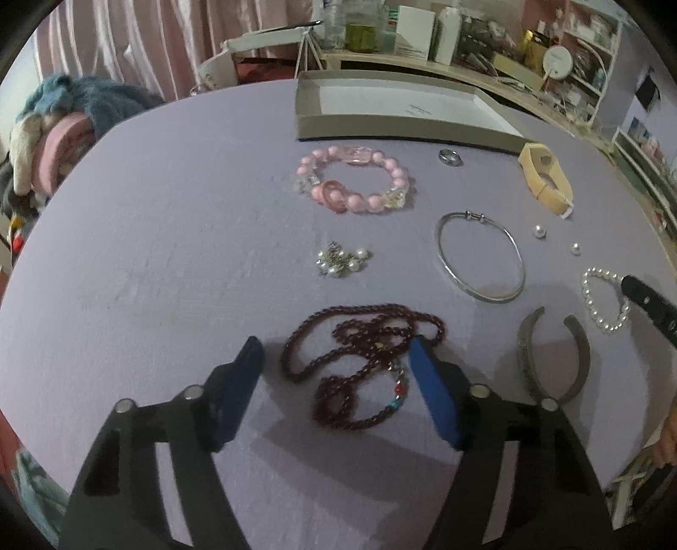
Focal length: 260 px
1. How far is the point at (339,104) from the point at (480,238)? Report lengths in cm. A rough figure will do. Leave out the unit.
24
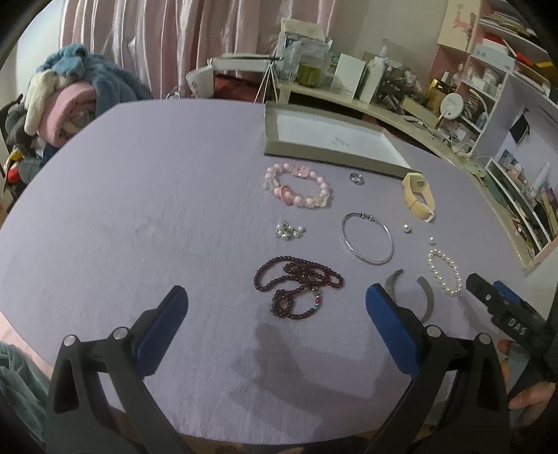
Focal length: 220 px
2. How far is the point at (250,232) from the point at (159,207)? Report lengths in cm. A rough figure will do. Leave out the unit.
11
